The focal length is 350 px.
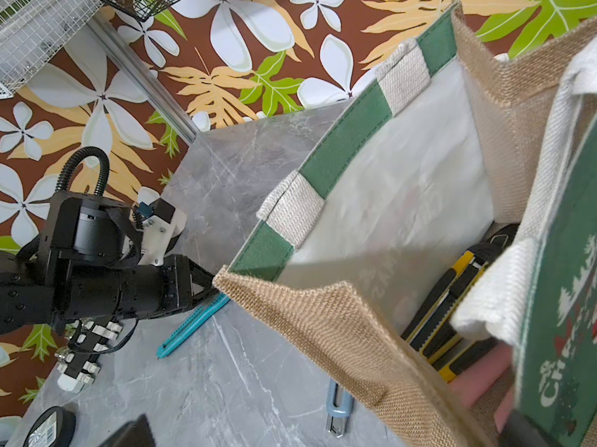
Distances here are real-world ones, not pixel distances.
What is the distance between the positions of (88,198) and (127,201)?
50.5cm

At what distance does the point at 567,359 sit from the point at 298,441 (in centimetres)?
26.4

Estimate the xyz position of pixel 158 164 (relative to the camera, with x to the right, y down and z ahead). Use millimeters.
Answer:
(-352, -137, 921)

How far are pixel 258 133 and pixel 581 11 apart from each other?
57.1 cm

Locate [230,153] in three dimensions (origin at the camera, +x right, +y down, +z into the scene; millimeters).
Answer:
(-148, -142, 792)

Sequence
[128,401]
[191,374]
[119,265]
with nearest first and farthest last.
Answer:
1. [119,265]
2. [191,374]
3. [128,401]

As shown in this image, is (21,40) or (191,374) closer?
(191,374)

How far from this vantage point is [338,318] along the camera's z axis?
0.541ft

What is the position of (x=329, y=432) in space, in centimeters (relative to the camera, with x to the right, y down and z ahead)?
(3.2, 20.1, 35.0)

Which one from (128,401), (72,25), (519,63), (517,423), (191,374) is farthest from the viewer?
(72,25)

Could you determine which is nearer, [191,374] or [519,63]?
[519,63]

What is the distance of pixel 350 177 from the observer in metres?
0.260

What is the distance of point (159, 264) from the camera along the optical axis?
47.9cm

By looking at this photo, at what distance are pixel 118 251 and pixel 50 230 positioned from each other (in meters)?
0.062

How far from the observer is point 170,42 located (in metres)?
0.778

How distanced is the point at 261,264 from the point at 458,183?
8.38 inches

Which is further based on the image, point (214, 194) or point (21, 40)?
point (214, 194)

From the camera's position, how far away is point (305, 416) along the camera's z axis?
0.372 meters

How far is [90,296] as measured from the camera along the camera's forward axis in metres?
0.381

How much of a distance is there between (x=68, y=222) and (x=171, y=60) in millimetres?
569

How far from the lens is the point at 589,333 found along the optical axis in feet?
0.817

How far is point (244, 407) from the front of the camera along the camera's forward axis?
41.6cm

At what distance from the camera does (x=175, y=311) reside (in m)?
0.452
